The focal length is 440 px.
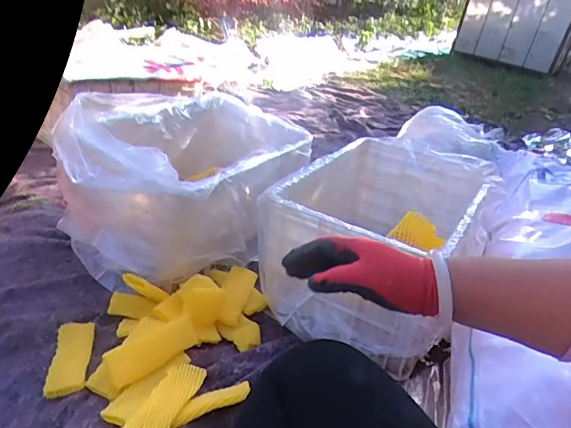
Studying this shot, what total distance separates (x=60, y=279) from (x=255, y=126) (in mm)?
621

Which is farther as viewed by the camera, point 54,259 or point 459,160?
point 459,160

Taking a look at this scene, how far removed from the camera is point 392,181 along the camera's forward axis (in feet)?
3.993

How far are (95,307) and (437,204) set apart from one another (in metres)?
0.884

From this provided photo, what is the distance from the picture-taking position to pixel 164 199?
81.3 centimetres

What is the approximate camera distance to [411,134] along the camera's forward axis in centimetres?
214.2

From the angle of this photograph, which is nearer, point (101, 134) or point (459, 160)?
point (101, 134)

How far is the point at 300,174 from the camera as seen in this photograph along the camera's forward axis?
0.942m

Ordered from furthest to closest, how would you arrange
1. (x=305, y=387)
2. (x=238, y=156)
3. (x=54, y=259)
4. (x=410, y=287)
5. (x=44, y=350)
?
(x=238, y=156)
(x=54, y=259)
(x=44, y=350)
(x=305, y=387)
(x=410, y=287)

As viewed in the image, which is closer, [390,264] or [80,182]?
[390,264]

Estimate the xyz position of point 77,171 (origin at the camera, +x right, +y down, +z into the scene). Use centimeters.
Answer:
(-38.3, -7.8, 81.8)

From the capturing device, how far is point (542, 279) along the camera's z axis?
44.6cm

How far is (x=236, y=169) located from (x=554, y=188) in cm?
106.1

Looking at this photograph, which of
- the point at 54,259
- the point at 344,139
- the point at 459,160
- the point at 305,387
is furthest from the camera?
the point at 344,139

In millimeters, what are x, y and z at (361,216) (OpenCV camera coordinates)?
(229, 7, 1341)

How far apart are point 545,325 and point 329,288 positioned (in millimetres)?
214

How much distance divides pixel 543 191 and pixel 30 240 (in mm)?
1429

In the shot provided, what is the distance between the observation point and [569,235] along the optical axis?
105.5cm

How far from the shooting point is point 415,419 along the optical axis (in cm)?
54.7

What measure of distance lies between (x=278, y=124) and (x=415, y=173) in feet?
1.281

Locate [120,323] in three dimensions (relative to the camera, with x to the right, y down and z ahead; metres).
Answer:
(-0.316, 0.210, 0.851)

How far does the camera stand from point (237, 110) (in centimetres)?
134.7

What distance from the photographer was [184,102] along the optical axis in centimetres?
120.1
